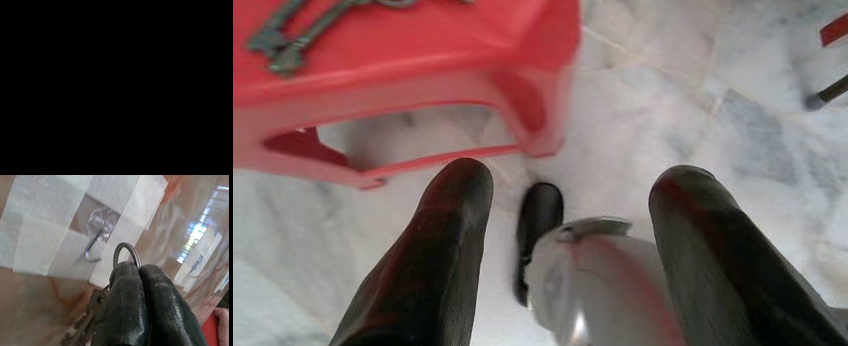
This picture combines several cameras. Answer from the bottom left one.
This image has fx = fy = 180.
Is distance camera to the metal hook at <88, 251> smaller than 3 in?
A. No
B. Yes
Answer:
A
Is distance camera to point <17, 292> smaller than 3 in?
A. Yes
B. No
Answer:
B
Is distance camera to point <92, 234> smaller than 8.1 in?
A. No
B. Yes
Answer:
B
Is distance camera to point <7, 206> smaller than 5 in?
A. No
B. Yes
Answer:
B
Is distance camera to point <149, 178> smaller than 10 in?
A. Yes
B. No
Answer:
A
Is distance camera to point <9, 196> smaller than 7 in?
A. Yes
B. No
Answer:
A
